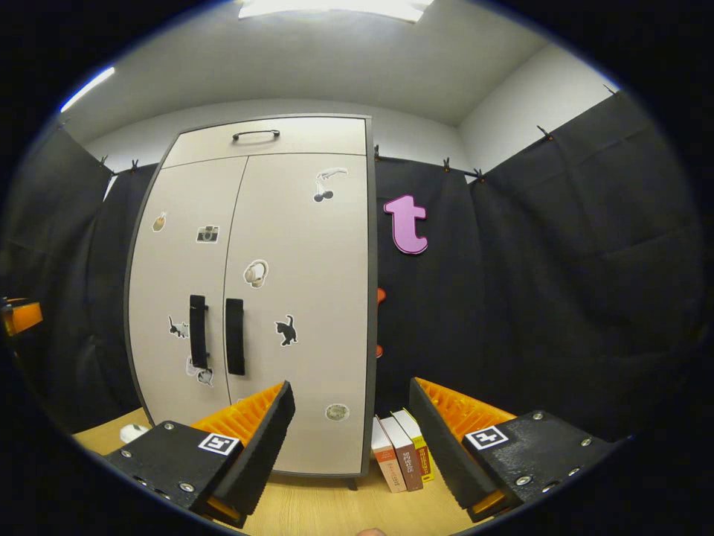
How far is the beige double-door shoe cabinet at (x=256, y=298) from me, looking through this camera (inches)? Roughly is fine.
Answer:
About 15in from the camera.
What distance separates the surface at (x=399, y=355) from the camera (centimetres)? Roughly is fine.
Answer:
94cm from the camera.
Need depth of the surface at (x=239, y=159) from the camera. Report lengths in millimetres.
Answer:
431mm.
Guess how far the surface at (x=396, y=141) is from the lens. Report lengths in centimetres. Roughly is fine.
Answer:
Roughly 174cm.
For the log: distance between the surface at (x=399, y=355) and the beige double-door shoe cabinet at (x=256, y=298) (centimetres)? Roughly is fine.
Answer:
My estimate is 76cm.
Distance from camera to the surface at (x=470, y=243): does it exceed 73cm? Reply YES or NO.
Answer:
YES
